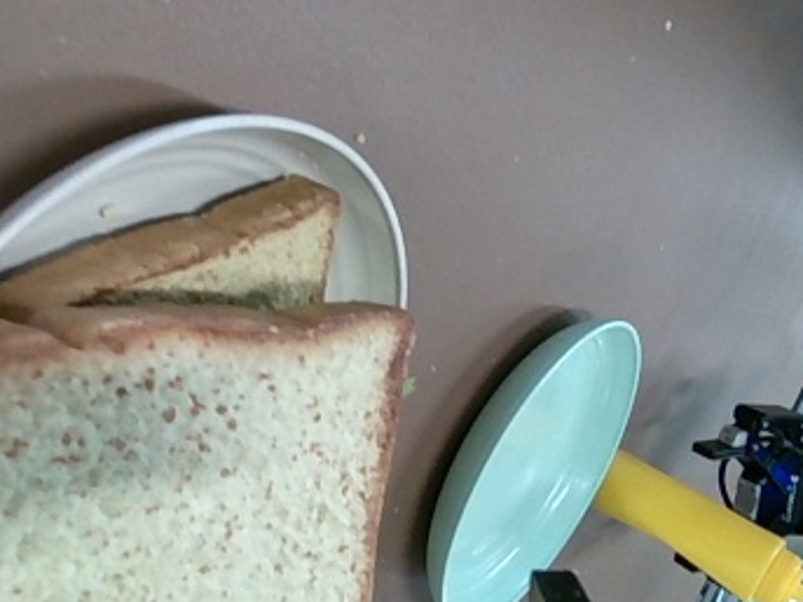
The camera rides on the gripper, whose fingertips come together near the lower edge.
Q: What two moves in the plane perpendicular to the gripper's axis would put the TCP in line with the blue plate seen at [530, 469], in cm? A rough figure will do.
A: The in-plane displacement from the gripper axis to the blue plate seen at [530, 469] amounts to 14 cm right and 11 cm down.
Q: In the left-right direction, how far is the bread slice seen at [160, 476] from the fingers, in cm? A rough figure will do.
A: Lining my fingers up with the bread slice seen at [160, 476] takes a sideways move of 3 cm left.
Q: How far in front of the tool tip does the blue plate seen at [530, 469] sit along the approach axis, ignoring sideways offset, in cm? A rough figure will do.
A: Only counting the approach direction, the blue plate is forward of the fingertip plane by 38 cm.
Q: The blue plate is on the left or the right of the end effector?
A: The side of the gripper that the blue plate is on is the right.
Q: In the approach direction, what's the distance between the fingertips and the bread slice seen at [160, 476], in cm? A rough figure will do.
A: The approach-axis offset between the TCP and the bread slice seen at [160, 476] is 5 cm.
